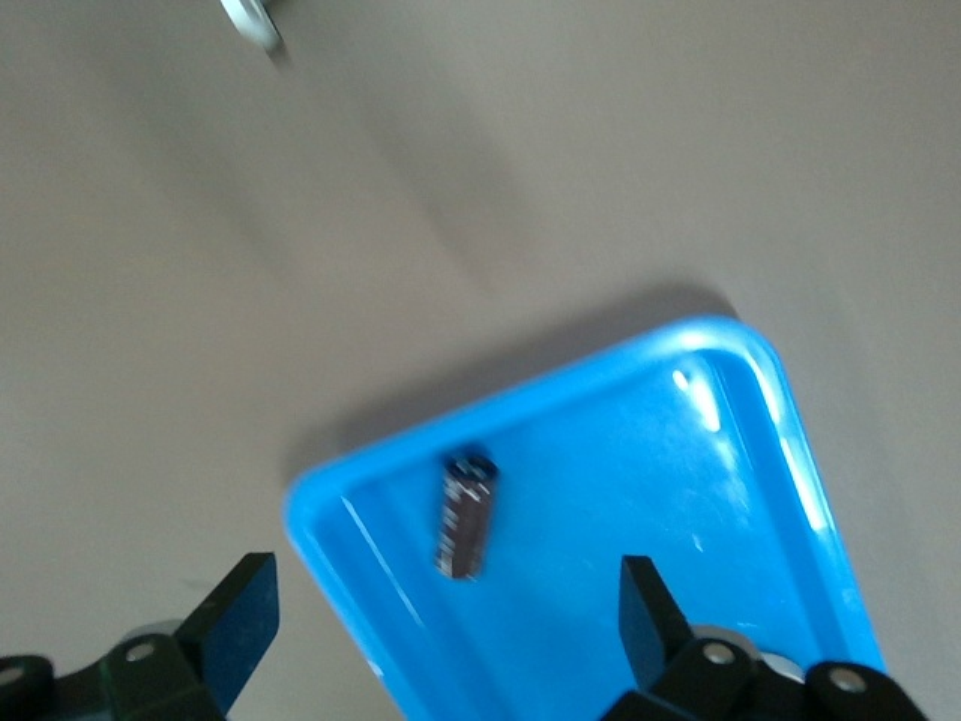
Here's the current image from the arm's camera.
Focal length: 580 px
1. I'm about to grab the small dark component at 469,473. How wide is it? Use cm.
Approx. 2.4 centimetres.
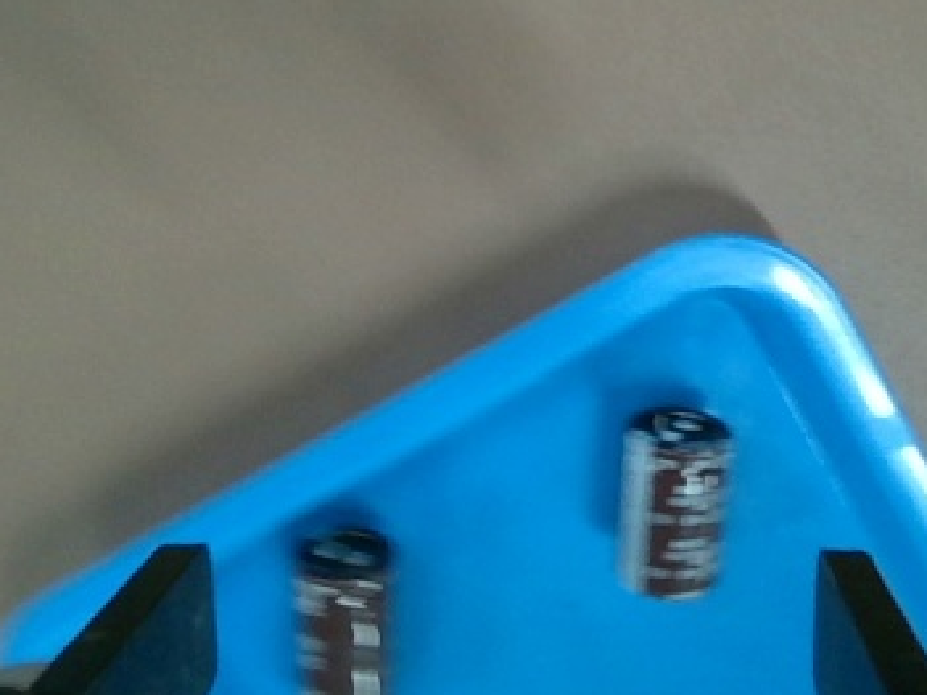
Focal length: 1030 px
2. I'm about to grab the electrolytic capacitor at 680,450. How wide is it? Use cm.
Approx. 2.7 centimetres.
